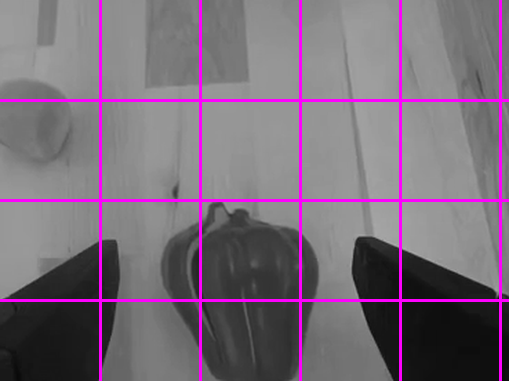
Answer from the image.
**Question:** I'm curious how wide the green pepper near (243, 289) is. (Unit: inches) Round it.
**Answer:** 2 in

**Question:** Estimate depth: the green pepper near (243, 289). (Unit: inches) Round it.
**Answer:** 5 in

